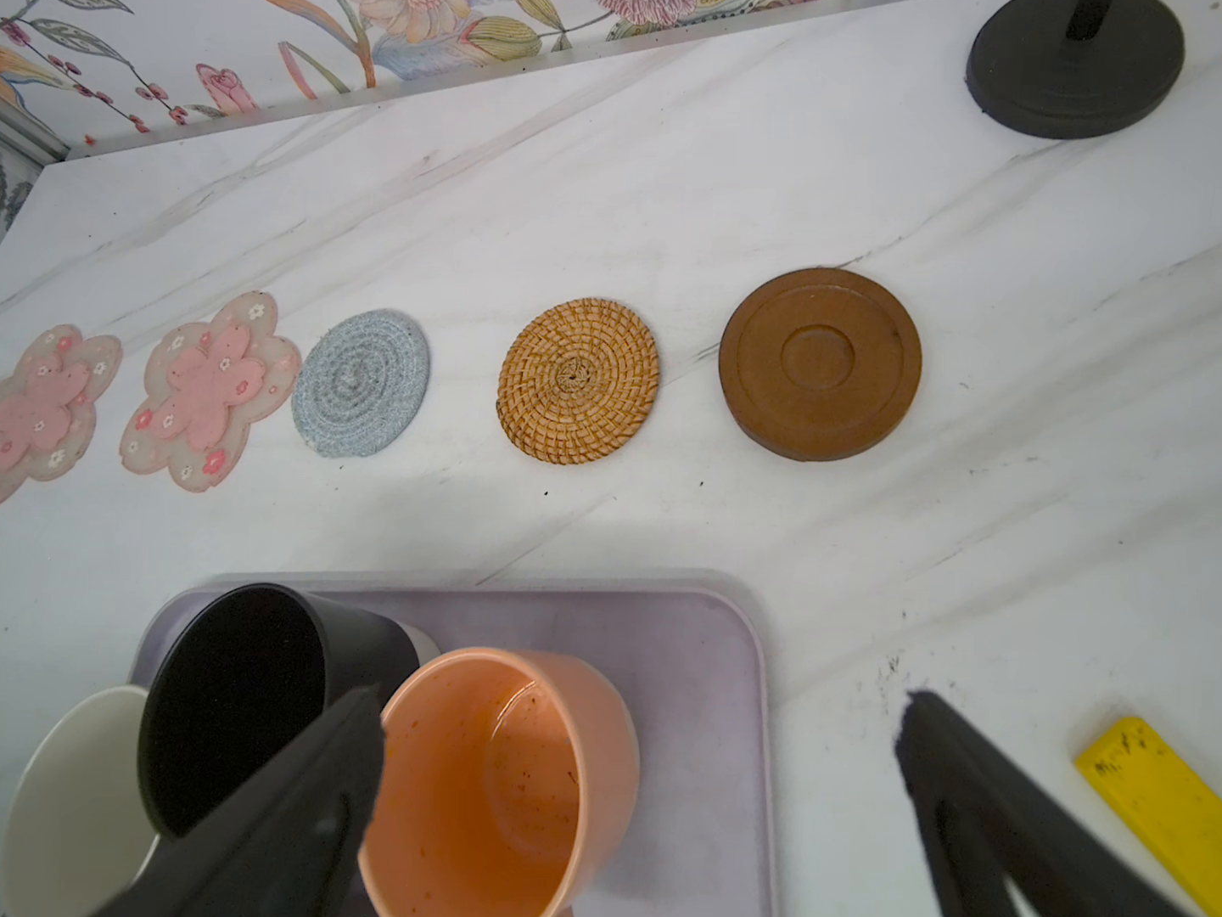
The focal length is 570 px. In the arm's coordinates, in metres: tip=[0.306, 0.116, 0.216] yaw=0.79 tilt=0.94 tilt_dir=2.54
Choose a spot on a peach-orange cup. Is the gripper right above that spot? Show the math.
Peach-orange cup: at (495, 785)
Where the gripper would land: (744, 719)
Error right in the image ≈ -0.120 m
Error up in the image ≈ -0.028 m
Image right, in the arm's axes = (cos(yaw), sin(yaw)) = (cos(0.79), sin(0.79)) = (0.704, 0.710)
Image up, in the arm's axes = (-sin(yaw), cos(yaw)) = (-0.710, 0.704)
Move = error right · image right + error up · image up = -0.120 · (0.704, 0.710) + (-0.028) · (-0.710, 0.704) = (-0.065, -0.105) m
Target = tip + move = (0.306, 0.116) + (-0.065, -0.105) = (0.241, 0.011) m
Distance to move = √((-0.065)² + (-0.105)²) = 0.123 m
Lined up (within 0.02 m)? 0.123 ≥ 0.02, so no
